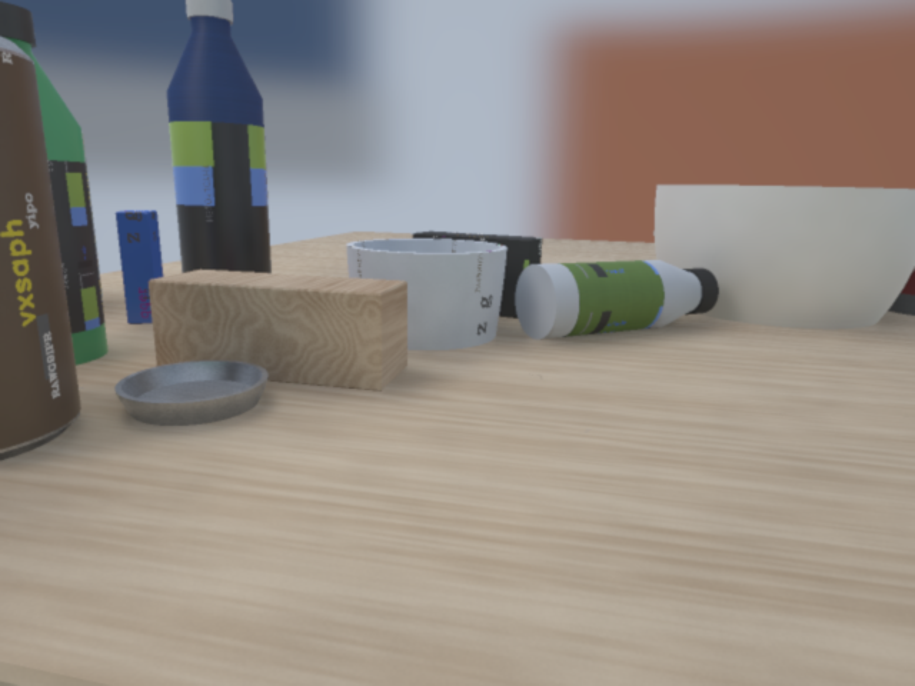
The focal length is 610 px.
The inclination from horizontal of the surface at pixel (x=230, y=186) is 90°.
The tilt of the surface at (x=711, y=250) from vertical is 9°.
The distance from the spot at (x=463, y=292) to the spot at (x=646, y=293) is 0.11 metres.
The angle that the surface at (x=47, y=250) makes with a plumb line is 0°.
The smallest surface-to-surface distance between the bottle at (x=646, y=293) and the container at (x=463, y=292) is 0.01 metres.
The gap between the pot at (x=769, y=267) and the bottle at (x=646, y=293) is 0.01 metres.
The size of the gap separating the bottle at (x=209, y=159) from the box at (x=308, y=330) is 0.15 metres.
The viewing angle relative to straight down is 76°.
